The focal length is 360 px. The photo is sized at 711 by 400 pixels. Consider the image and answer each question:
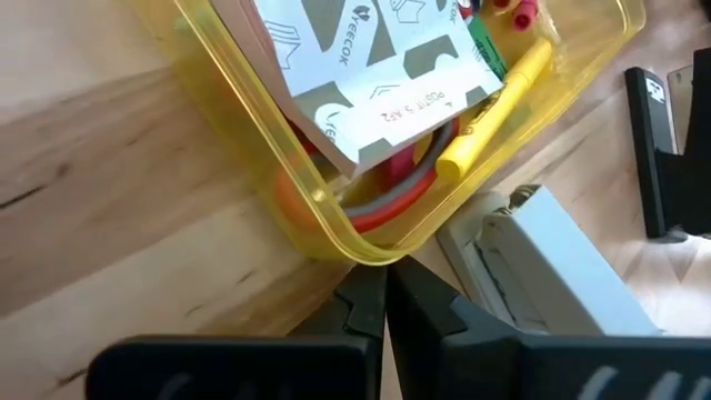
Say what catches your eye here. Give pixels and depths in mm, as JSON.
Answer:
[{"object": "printed white card", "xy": [367, 67], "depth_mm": 101}, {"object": "yellow pen", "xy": [494, 106], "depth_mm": 129}]

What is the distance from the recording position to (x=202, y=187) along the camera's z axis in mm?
103

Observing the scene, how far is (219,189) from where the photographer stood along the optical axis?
0.105m

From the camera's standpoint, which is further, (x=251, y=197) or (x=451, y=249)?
(x=451, y=249)

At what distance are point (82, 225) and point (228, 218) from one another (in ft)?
0.114

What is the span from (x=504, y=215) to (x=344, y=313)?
73 millimetres

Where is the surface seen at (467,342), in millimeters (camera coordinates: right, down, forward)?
(17, 22, 55)

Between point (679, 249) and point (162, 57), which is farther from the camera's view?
point (679, 249)

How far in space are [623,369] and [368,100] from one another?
0.270 ft

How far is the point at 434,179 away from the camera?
117mm

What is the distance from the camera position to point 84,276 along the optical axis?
0.287 ft

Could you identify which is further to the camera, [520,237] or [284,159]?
[520,237]

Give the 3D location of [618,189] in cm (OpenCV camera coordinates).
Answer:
(16.5, -0.8, 22.5)

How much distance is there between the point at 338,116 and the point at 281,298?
0.186ft

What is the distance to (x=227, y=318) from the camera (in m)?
0.101

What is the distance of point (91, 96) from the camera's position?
0.307ft

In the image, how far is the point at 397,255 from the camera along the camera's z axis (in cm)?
9.3

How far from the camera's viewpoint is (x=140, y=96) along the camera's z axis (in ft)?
0.322
